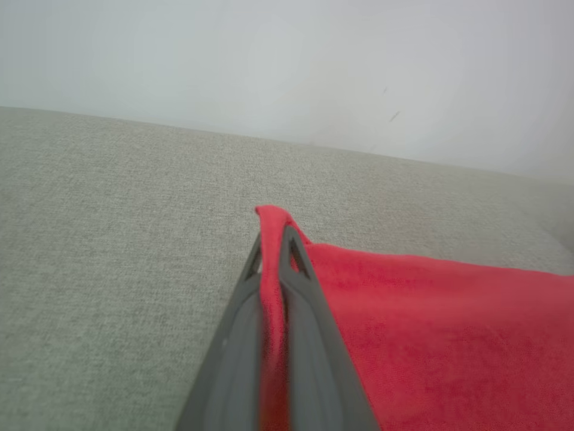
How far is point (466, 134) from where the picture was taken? Depth: 497 millimetres.
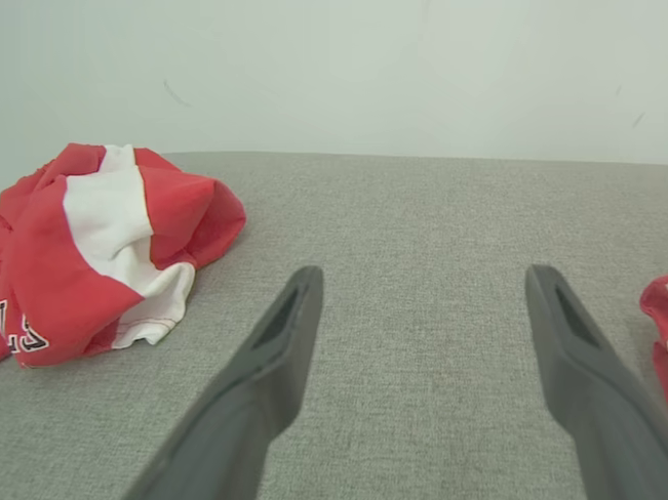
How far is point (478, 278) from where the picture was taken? Depth: 280 millimetres.
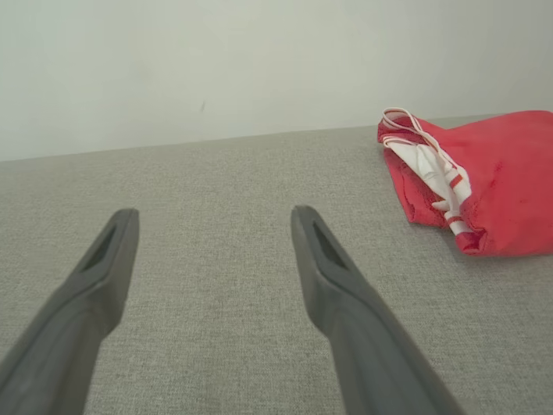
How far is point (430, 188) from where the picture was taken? Depth: 285 millimetres.
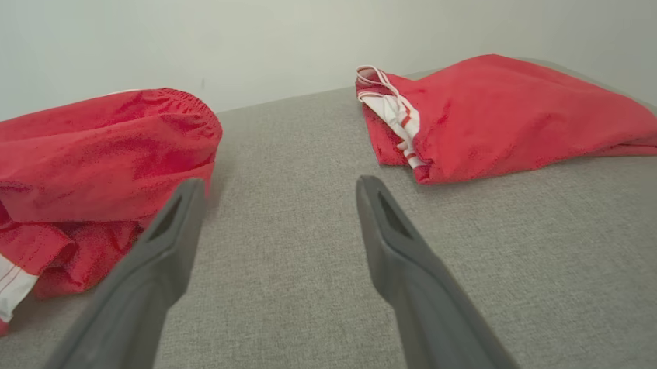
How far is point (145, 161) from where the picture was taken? Depth: 226 millimetres.
